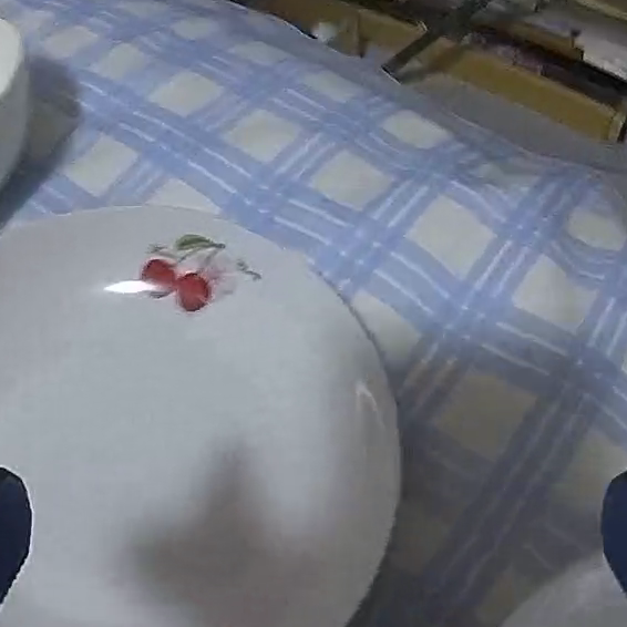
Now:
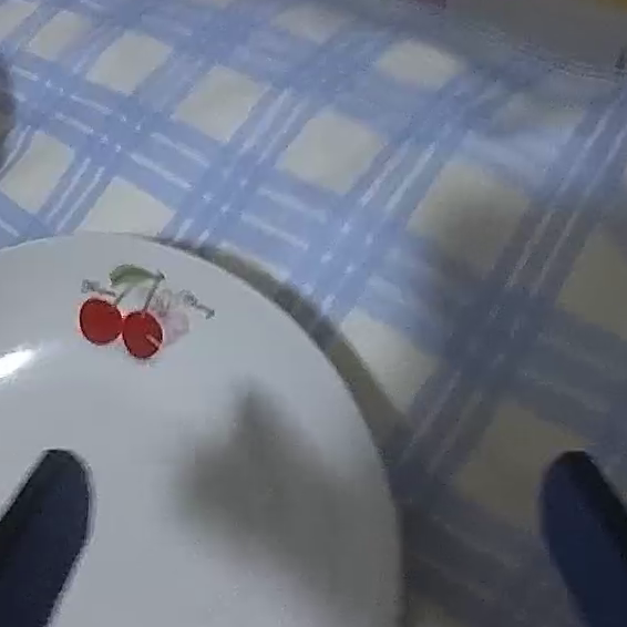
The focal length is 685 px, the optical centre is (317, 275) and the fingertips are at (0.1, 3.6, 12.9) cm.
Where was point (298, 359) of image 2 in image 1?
[328, 313]
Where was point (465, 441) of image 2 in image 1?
[441, 392]
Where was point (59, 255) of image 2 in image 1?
[133, 220]
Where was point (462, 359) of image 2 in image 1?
[439, 335]
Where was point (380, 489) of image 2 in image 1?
[387, 412]
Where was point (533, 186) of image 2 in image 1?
[499, 221]
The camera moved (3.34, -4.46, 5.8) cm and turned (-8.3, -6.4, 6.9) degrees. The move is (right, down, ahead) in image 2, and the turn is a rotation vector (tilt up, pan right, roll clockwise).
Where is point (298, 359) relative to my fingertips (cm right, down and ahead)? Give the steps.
In image 1: (328, 313)
Lens distortion: small
Without the rotation = (328, 313) rotated by (8.3, 6.4, -6.9) degrees = (404, 207)
Disparity in y = 207 - 359 = -152 px
Pixels from centre = 207 - 275 = -68 px
Depth = (focal length * move down - pixels from centre * move ahead) / disparity = (685 * (-4.46) - (-68) * 5.8) / (-152) = (-3055.1 - (-394.4)) / (-152) = -2660.7 / (-152) = 17.5 cm
Right of the camera = (x - centre x) * depth / focal length = (298 - 317) * 17.5 / 685 = -0.5 cm
Down from the camera = (y - centre y) * depth / focal length = (359 - 275) * 17.5 / 685 = 2.1 cm
From the fingertips = (right, down, depth) - fingertips = (-0.5, 2.1, 17.5) - (0.1, 3.6, 12.9) = (-0.6, -1.5, 4.6) cm
Between the fingers? no
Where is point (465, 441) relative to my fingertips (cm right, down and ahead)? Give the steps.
In image 1: (441, 392)
Lens distortion: small
Without the rotation = (441, 392) rotated by (8.3, 6.4, -6.9) degrees = (527, 273)
Disparity in y = 273 - 441 = -168 px
Pixels from centre = 273 - 275 = -2 px
Depth = (focal length * move down - pixels from centre * move ahead) / disparity = (685 * (-4.46) - (-2) * 5.8) / (-168) = (-3055.1 - (-11.6)) / (-168) = -3043.5 / (-168) = 18.1 cm
Right of the camera ≈ 4.1 cm
Down from the camera ≈ 4.6 cm
From the fingertips = (right, down, depth) - fingertips = (4.1, 4.6, 18.1) - (0.1, 3.6, 12.9) = (4.0, 1.0, 5.2) cm
Between the fingers? no
